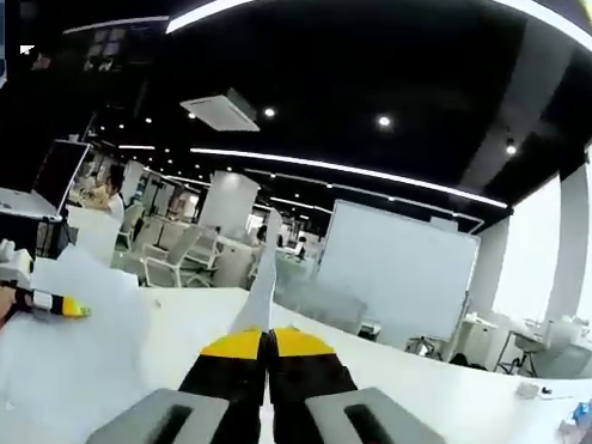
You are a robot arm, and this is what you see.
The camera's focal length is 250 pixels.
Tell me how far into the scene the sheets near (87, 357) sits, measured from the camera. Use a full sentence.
The estimated depth of the sheets near (87, 357) from the camera is 0.24 m.
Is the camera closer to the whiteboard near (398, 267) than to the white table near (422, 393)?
no
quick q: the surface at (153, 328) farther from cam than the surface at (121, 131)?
no
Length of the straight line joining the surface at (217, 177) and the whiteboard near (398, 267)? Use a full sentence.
Measured in 3D, the distance from the surface at (217, 177) to the whiteboard near (398, 267) is 4.21 m.
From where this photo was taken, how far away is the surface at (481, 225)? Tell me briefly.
The depth of the surface at (481, 225) is 4.62 m.
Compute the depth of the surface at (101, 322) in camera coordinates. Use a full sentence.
The camera's distance to the surface at (101, 322) comes out to 0.28 m.
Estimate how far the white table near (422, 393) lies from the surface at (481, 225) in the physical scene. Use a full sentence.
Taking depth into account, the surface at (481, 225) and the white table near (422, 393) are 5.66 m apart.
